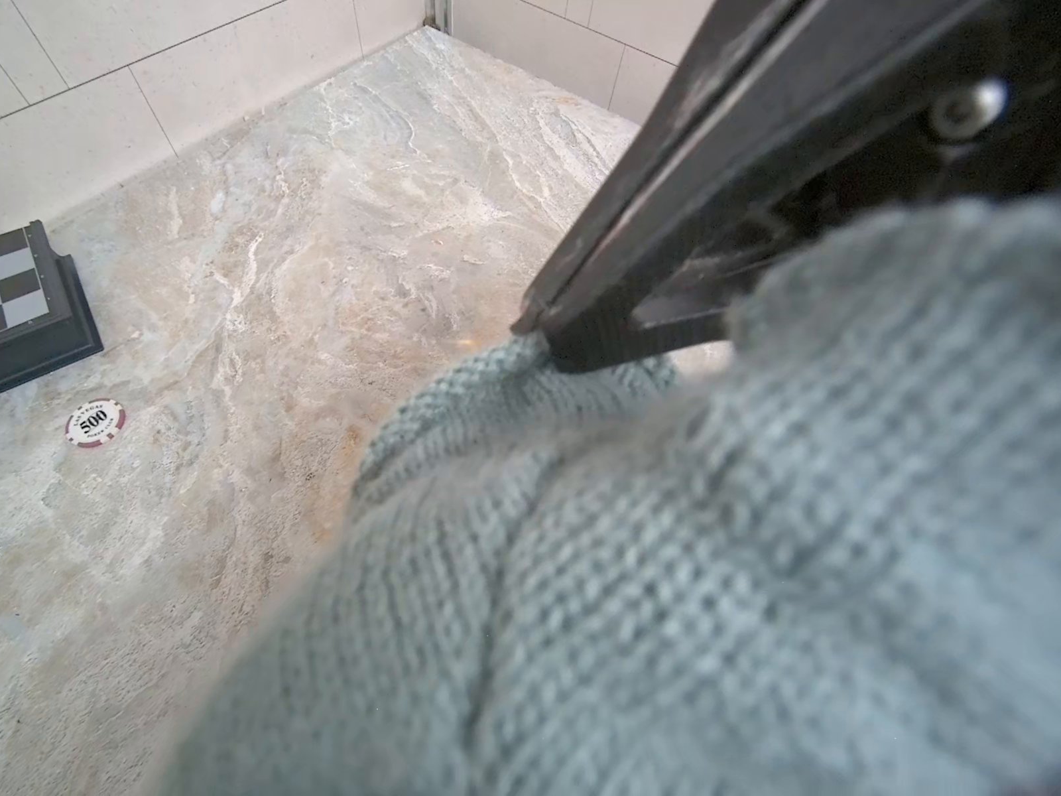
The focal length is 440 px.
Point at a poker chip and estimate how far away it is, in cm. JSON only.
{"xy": [95, 421], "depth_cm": 34.7}
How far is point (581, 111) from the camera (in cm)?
60.1
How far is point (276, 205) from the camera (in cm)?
47.8
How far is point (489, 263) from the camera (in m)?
0.46
